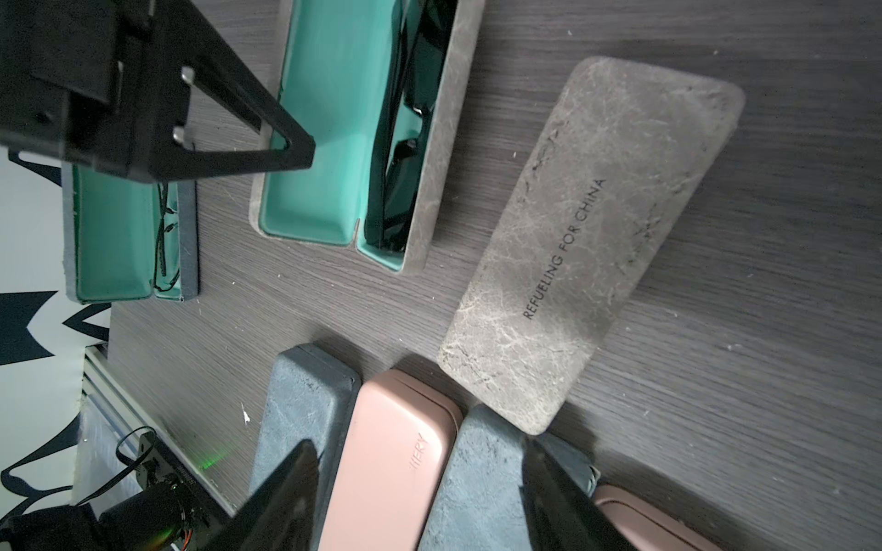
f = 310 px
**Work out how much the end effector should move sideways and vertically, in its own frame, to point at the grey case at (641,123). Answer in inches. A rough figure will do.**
Right by 3 inches / up by 3 inches.

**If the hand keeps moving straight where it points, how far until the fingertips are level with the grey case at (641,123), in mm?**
78 millimetres.

